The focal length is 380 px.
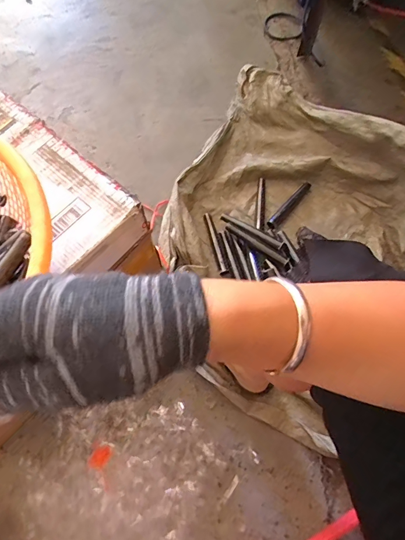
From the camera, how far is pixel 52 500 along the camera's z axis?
0.63 metres

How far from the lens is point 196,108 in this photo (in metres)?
0.98

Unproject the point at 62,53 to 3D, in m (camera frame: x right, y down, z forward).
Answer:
(-0.377, -0.581, 1.034)

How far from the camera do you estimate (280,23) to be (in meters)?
1.08

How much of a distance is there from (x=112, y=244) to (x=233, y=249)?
0.34 meters

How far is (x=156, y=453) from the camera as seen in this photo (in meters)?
0.65

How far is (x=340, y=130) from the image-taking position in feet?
2.69

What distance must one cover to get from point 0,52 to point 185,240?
771 millimetres

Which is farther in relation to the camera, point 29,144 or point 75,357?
point 29,144

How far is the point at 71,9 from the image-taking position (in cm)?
111.2

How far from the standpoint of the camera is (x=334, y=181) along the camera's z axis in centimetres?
85.8

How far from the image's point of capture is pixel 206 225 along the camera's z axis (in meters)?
0.86

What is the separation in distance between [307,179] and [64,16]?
2.790 feet

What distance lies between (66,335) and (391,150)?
2.471 feet

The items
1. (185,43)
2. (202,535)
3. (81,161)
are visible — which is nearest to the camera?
(81,161)

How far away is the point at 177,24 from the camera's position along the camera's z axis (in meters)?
1.06

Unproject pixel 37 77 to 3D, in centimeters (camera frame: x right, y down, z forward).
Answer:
(-42.9, -49.8, 99.5)

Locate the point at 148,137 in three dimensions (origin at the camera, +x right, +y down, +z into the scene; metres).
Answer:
(-0.133, -0.326, 0.940)

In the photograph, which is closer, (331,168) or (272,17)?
(331,168)

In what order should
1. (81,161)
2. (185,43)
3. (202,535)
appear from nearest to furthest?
(81,161), (202,535), (185,43)

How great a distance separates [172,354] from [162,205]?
28.39 inches

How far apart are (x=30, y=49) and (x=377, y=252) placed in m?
1.04

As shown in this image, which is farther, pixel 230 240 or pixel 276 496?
pixel 230 240
